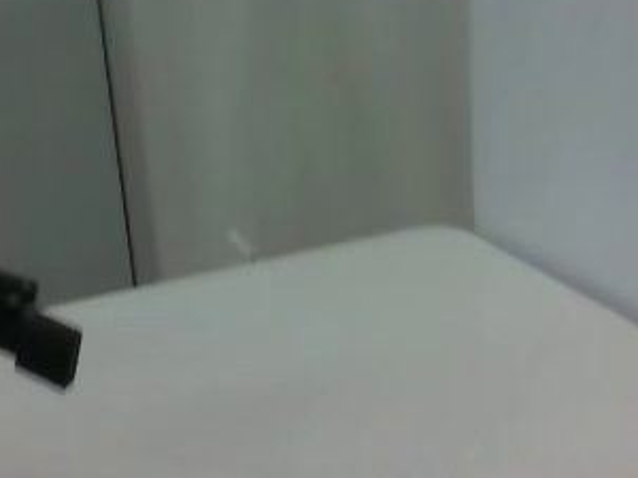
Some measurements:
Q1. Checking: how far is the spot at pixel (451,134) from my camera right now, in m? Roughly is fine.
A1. 0.88

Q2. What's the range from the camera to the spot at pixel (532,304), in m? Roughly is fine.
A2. 0.75

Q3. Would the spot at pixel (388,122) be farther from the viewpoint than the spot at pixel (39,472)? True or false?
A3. true

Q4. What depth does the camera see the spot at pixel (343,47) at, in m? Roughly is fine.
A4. 1.00

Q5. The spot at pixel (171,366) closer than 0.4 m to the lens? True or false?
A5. false

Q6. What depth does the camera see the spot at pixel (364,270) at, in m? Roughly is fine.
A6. 0.81

